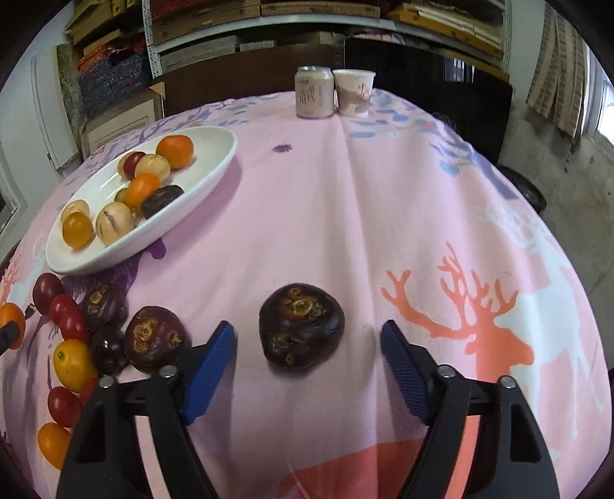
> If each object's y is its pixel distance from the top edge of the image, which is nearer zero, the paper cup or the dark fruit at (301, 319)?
the paper cup
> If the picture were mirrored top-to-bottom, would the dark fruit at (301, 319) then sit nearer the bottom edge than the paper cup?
no
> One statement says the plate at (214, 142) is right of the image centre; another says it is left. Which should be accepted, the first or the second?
the second
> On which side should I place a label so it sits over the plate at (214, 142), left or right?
left
